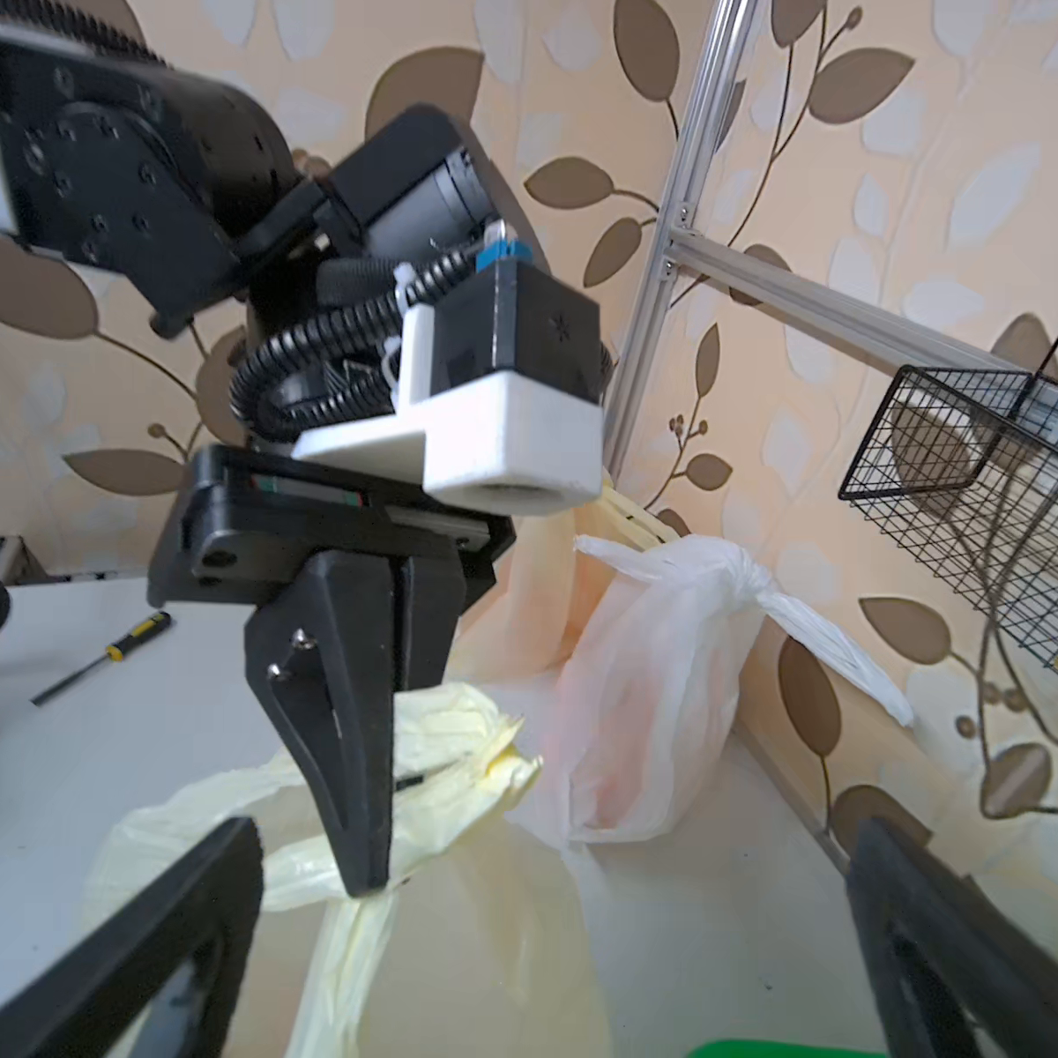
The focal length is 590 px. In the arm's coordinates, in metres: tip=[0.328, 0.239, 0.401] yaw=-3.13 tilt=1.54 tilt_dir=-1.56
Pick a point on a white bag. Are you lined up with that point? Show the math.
White bag: pixel (635, 721)
Going straight down, the gripper lands: below the picture
Gap right in the picture ≈ 0.124 m
Gap up in the picture ≈ 0.300 m
Picture right, in the arm's axes = (cos(yaw), sin(yaw)) = (cos(-3.13), sin(-3.13)) = (-1.000, -0.012)
Picture up, in the arm's axes = (-sin(yaw), cos(yaw)) = (0.012, -1.000)
Move = gap right * picture right + gap up * picture up = 0.124 * (-1.000, -0.012) + 0.300 * (0.012, -1.000) = (-0.120, -0.301) m
New position = tip + move = (0.328, 0.239) + (-0.120, -0.301) = (0.208, -0.062) m
Length of the move = sqrt((-0.120)^2 + (-0.301)^2) = 0.324 m
Lined up (within 0.02 m)? 0.324 >= 0.02, so no
